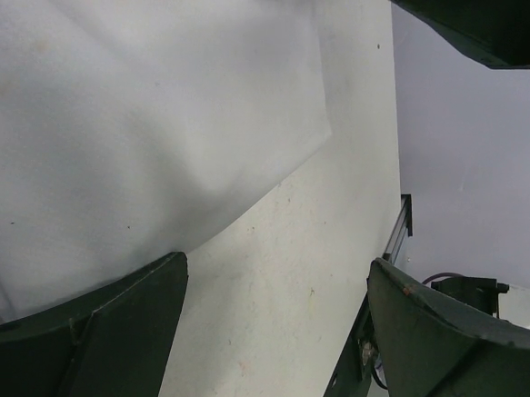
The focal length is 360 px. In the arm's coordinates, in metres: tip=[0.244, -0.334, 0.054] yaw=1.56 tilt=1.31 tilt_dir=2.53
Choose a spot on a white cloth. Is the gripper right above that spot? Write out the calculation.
White cloth: at (153, 115)
Where the gripper would land: (201, 259)
Gap right in the image ≈ -0.033 m
Gap up in the image ≈ 0.058 m
Image right, in the arm's axes = (cos(yaw), sin(yaw)) = (cos(1.56), sin(1.56)) = (0.011, 1.000)
Image up, in the arm's axes = (-sin(yaw), cos(yaw)) = (-1.000, 0.011)
Move = gap right × image right + gap up × image up = -0.033 × (0.011, 1.000) + 0.058 × (-1.000, 0.011) = (-0.058, -0.032) m
New position = tip + move = (0.244, -0.334) + (-0.058, -0.032) = (0.186, -0.366) m
Distance to move = √((-0.058)² + (-0.032)²) = 0.066 m
Lined up (within 0.02 m)? 0.066 ≥ 0.02, so no
